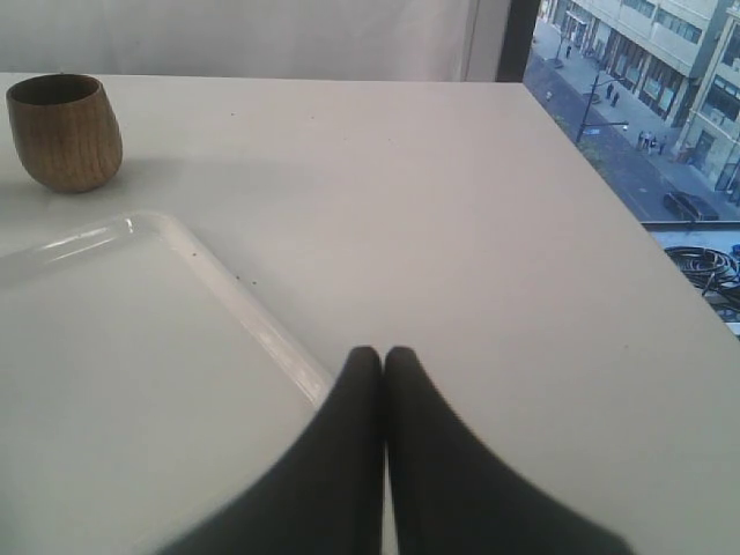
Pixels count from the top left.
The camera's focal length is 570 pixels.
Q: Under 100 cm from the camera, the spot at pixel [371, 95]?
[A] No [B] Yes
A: B
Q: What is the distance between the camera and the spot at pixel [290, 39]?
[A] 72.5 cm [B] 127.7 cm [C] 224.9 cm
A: A
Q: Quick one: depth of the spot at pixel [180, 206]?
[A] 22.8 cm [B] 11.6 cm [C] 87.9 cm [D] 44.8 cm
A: D
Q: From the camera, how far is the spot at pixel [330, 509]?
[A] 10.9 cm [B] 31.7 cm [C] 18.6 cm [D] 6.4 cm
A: D
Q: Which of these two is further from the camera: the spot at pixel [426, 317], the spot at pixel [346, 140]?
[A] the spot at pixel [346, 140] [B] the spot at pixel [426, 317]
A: A
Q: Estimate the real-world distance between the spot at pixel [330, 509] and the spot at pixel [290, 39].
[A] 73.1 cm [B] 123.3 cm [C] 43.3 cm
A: A
